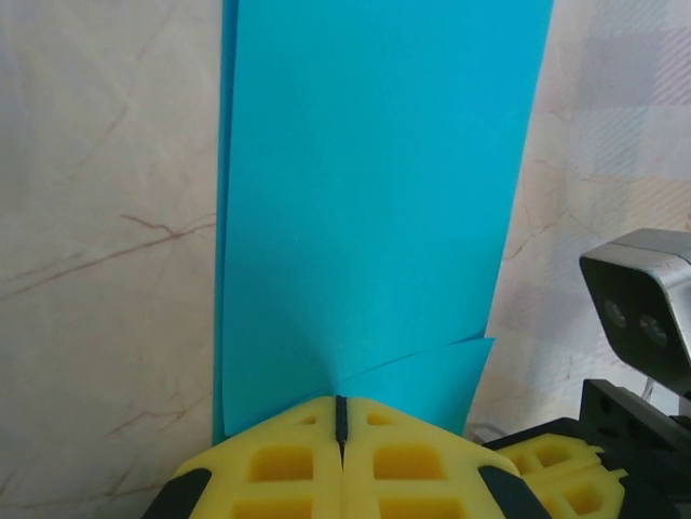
- Please give distance of pixel (389, 191) from the paper located at (378, 184).
- About 0.4 centimeters
- I want to know how far pixel (407, 25) is from pixel (586, 484).
- About 13.1 centimeters
- Measure how much further back pixel (407, 25) is relative to pixel (119, 466).
- About 2.3 centimeters
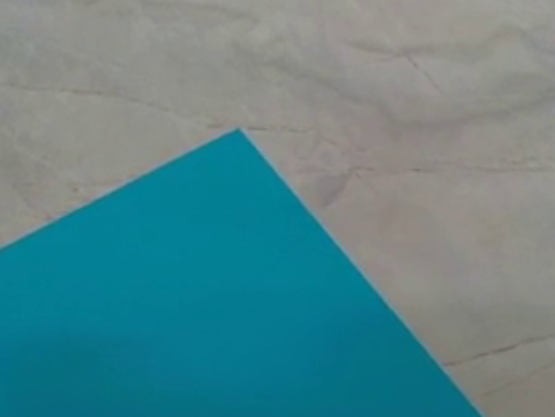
- Please give distance of pixel (234, 84) from pixel (409, 62).
- About 4.6 centimeters
- I want to know how far pixel (137, 39) is from pixel (371, 116).
- About 6.8 centimeters
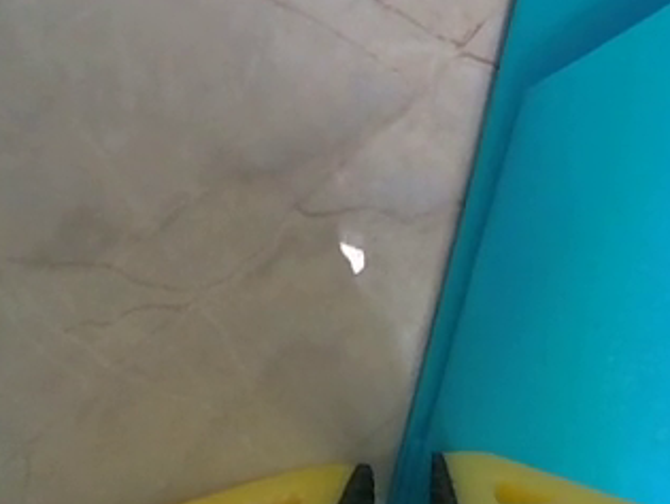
- Please give distance of pixel (413, 445) from pixel (381, 273).
- About 2.4 centimeters
- I want to know how far pixel (128, 160) is from pixel (335, 209).
- About 2.0 centimeters
